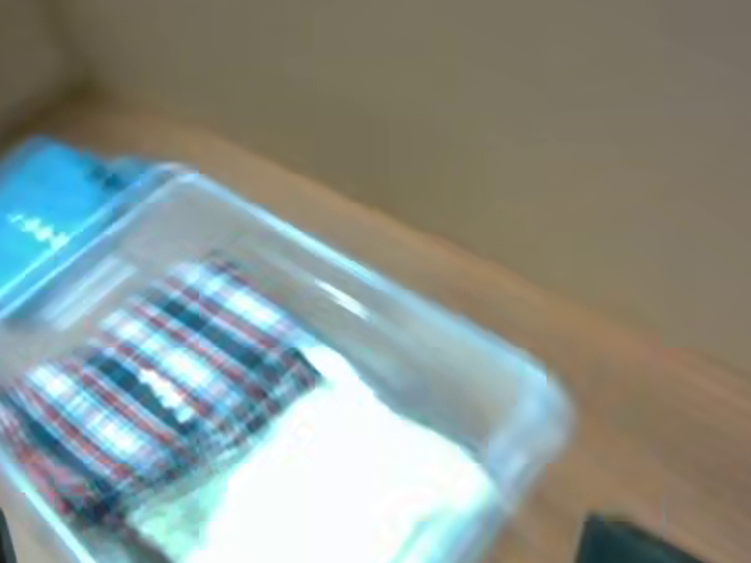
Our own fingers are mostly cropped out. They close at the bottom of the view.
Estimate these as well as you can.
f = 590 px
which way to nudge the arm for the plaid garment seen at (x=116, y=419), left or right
left
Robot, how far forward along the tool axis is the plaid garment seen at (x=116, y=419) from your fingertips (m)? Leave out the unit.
0.290
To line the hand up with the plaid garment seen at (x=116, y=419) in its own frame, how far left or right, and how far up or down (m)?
left: 0.144; down: 0.171
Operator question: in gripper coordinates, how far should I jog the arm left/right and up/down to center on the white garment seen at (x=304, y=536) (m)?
left: 0.005; down: 0.243
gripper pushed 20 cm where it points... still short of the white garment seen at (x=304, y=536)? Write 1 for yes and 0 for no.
1
